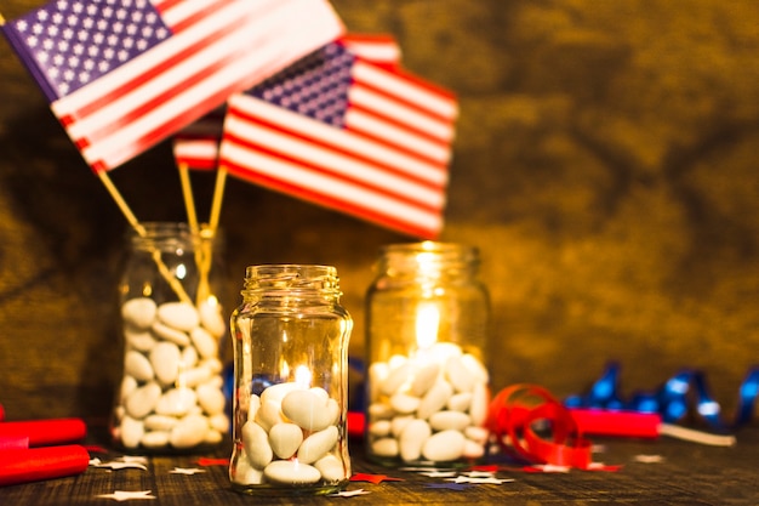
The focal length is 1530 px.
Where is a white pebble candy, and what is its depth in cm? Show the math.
Location: (291, 472)
Edges: (263, 470), (320, 476)
Span in the image = sqrt((320 - 263)^2 + (476 - 470)^2) = 57 px
Actual span: about 2.7 cm
Distance = focal length * actual span / span in the image = 1530 * 2.7 / 57 = 72.5 cm
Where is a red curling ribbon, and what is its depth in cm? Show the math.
Location: (524, 424)
Edges: (492, 399), (591, 461)
Span in the image = sqrt((591 - 492)^2 + (461 - 399)^2) = 117 px
Actual span: about 6.7 cm
Distance = focal length * actual span / span in the image = 1530 * 6.7 / 117 = 87.6 cm
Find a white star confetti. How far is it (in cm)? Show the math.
Location: (127, 495)
Edges: (96, 496), (154, 495)
Span in the image = sqrt((154 - 96)^2 + (496 - 495)^2) = 58 px
Actual span: about 2.8 cm
Distance = focal length * actual span / span in the image = 1530 * 2.8 / 58 = 73.9 cm
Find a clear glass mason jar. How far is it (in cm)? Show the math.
Location: (290, 381)
Edges: (287, 493), (292, 265)
Span in the image = sqrt((292 - 287)^2 + (493 - 265)^2) = 228 px
Actual span: about 11.3 cm
Distance = focal length * actual span / span in the image = 1530 * 11.3 / 228 = 75.8 cm
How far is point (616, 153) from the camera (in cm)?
106.5
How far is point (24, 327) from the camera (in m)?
0.95
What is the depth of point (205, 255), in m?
0.89
